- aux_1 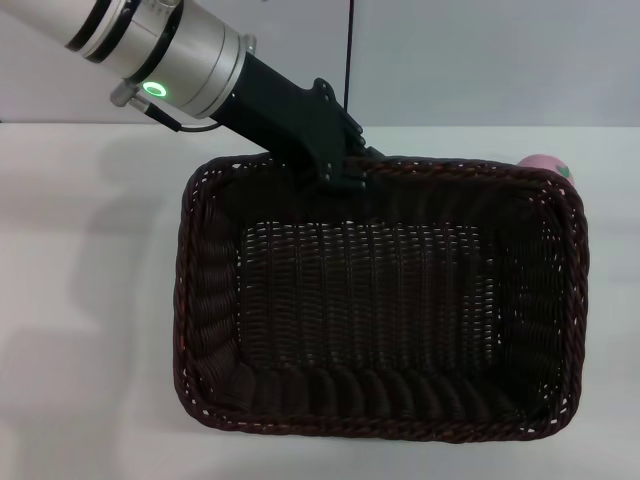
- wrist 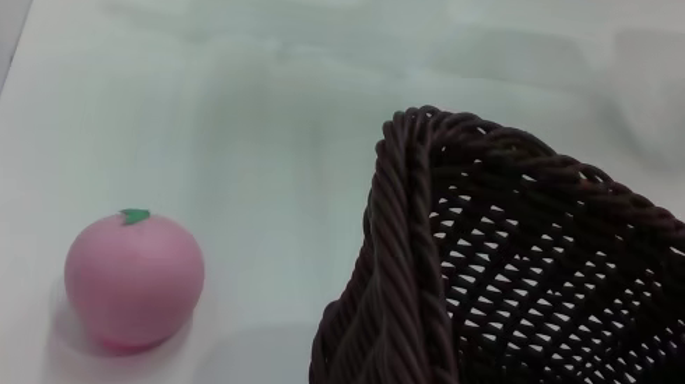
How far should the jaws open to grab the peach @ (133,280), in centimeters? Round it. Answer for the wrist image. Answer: 7 cm, roughly.
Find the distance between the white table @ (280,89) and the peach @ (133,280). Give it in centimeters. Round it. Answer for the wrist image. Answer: roughly 24 cm
